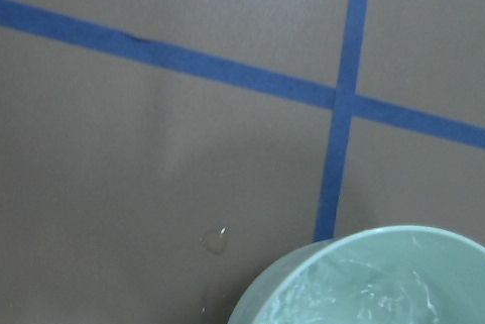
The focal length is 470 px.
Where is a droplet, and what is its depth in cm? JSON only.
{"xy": [216, 238], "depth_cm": 19.1}
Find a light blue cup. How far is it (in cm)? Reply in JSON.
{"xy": [399, 310], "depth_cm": 20.1}
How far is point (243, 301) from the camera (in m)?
0.18
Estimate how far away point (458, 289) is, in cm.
18.9
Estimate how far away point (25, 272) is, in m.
0.17
